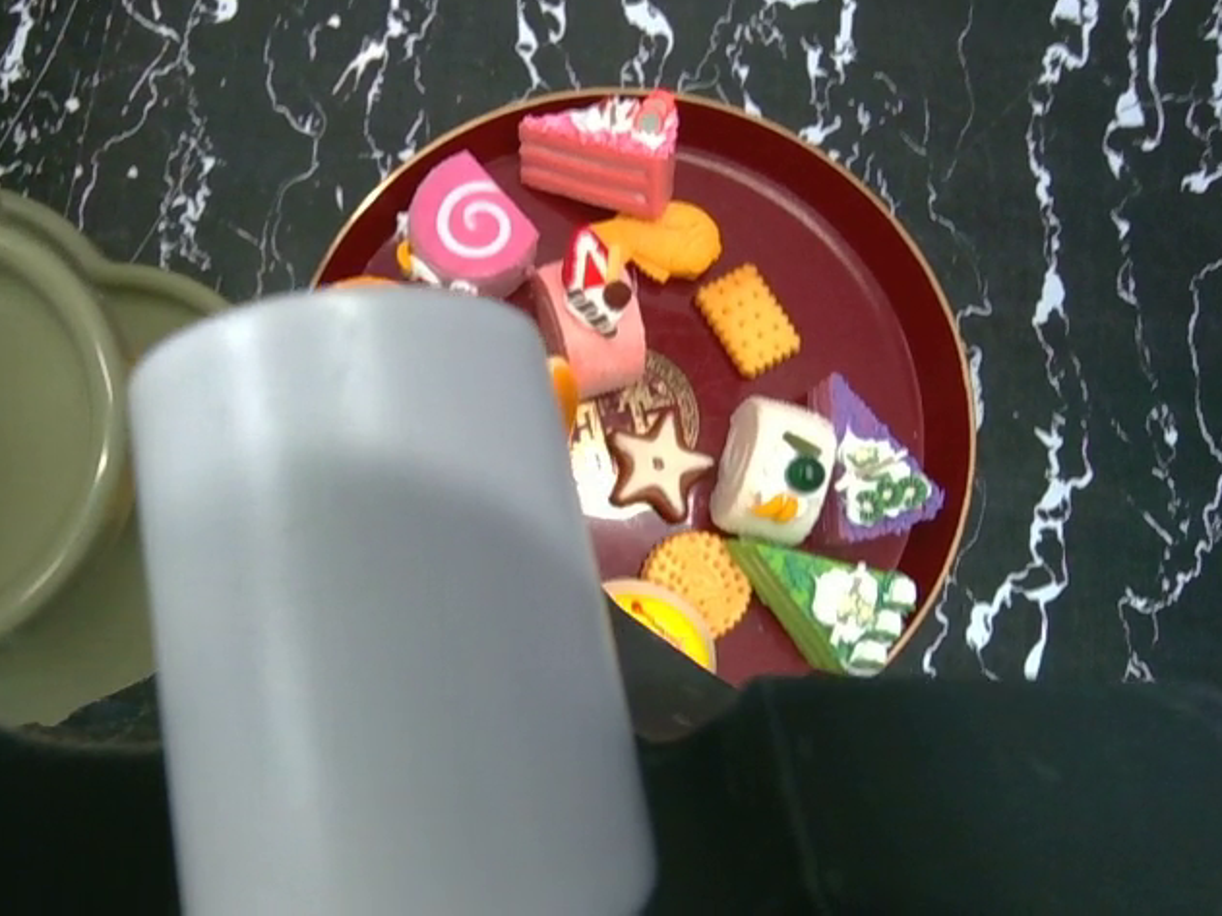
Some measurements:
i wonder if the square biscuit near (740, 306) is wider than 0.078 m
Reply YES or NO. NO
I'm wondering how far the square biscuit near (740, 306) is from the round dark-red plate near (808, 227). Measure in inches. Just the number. 2.3
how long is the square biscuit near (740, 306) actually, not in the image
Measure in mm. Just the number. 47
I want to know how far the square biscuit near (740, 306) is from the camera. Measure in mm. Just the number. 386
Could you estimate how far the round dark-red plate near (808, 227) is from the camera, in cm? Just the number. 40.2
